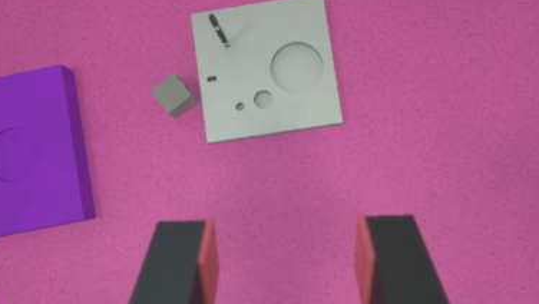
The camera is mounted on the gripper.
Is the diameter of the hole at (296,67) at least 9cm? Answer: nope
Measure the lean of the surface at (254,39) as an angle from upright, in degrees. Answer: 90
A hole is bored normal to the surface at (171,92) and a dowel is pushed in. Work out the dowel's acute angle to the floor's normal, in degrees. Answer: 0
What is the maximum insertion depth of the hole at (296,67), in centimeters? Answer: 1
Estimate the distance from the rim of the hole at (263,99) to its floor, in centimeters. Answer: 1
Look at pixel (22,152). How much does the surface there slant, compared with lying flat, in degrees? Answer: 0
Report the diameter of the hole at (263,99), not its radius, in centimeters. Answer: 2
